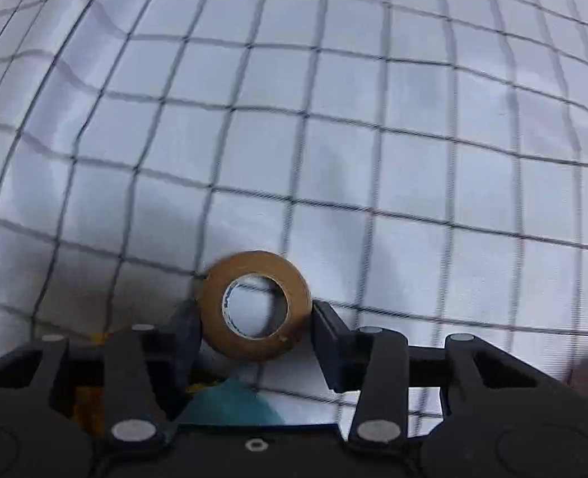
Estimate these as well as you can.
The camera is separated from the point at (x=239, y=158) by 16.3 cm.
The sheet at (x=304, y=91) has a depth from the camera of 17.1 cm.
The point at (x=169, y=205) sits 15.7 cm from the camera.
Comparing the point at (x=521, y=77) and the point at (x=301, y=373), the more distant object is the point at (x=521, y=77).
